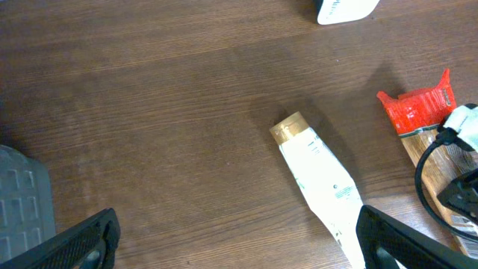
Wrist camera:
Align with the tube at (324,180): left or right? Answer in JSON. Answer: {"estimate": "right"}
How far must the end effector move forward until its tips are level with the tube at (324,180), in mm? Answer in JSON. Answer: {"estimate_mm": 179}
